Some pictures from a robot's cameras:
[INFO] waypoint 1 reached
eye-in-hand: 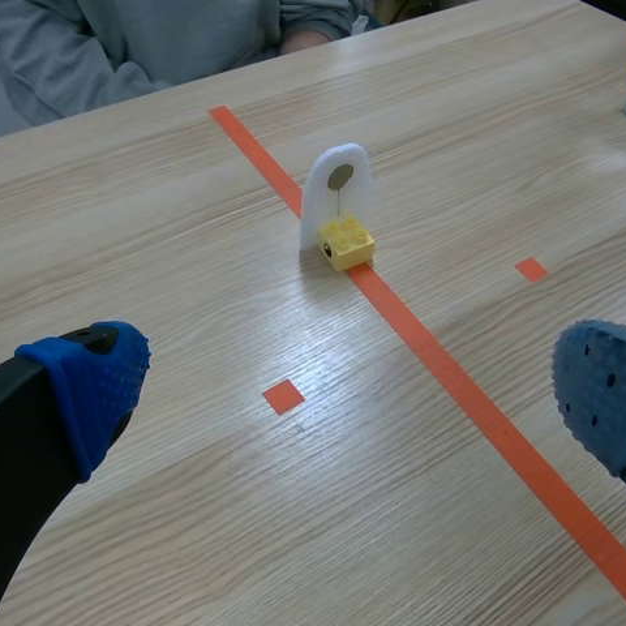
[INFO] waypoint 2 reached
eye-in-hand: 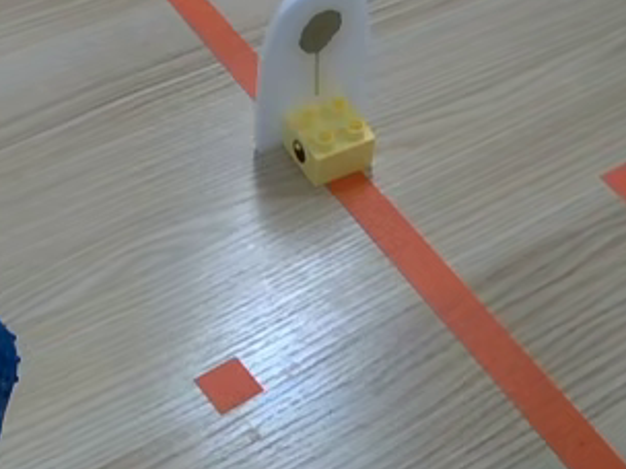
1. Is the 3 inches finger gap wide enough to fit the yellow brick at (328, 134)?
yes
